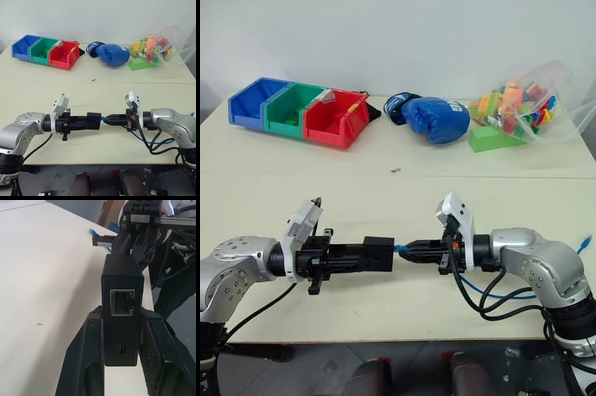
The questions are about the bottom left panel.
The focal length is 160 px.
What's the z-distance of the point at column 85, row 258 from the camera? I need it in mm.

373 millimeters

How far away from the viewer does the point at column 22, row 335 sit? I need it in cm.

18.3 centimeters

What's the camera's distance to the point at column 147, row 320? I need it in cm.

7.4 centimeters

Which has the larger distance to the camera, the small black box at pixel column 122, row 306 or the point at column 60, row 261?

the point at column 60, row 261

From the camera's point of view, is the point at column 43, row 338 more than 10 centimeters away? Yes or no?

yes

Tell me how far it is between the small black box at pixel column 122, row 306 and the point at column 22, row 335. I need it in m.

0.145 meters

